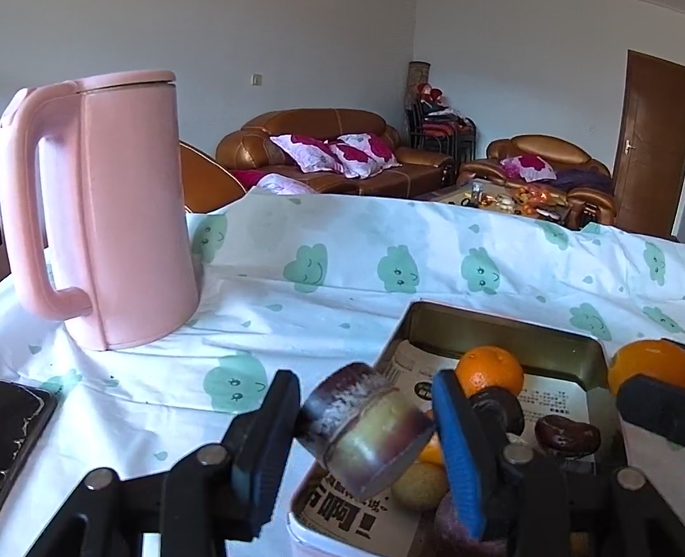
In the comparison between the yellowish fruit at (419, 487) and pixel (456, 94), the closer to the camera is the yellowish fruit at (419, 487).
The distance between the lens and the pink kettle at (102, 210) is 0.24 m.
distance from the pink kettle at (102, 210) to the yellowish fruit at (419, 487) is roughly 0.27 m
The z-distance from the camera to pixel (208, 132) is 2.46 m.
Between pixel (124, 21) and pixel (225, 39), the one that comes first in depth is pixel (124, 21).
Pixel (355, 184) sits 2.46 m from the camera.
